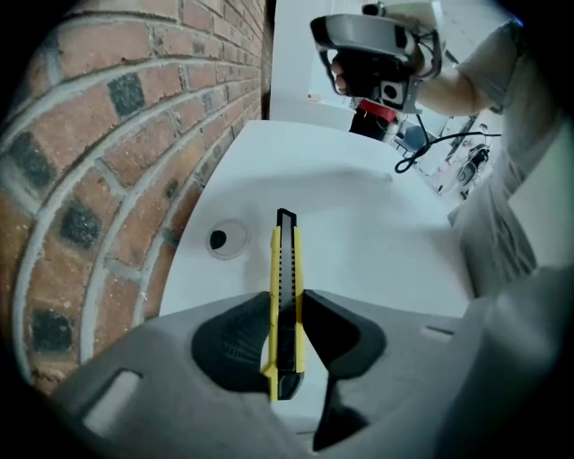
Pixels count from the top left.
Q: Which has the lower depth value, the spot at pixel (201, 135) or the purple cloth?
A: I can't see the purple cloth here.
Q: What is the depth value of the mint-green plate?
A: I'd need a view that shows the mint-green plate, and this one doesn't.
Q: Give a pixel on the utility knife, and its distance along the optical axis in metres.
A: (285, 270), 0.107 m
